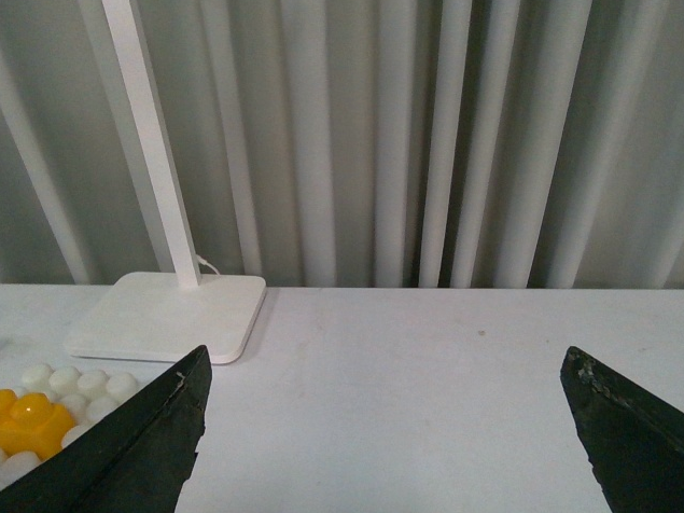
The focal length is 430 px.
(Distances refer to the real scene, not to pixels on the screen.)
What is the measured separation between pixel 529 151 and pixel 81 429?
1.816ft

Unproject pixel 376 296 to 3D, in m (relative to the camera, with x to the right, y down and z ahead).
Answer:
(0.047, 0.056, 0.594)

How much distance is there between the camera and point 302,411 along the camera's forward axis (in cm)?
41.6

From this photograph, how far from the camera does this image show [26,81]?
0.529 meters

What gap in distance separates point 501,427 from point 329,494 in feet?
0.562

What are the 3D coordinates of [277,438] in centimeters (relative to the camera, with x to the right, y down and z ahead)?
(-5.9, 16.6, 38.9)

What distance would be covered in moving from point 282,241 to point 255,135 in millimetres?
160

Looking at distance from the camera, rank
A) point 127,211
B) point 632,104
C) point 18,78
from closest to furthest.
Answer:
point 632,104
point 18,78
point 127,211

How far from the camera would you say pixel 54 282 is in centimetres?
68.3

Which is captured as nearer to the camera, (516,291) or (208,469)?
(208,469)

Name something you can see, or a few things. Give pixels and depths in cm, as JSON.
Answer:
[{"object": "yellow block", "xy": [30, 423], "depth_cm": 34.4}]

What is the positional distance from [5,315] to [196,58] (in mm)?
418

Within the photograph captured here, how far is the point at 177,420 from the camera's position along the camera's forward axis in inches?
3.21

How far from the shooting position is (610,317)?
546mm

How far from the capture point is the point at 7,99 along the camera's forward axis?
522 mm

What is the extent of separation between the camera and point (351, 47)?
0.499 meters

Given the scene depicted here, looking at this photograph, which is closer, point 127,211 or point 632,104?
point 632,104

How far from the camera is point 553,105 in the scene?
47.9cm
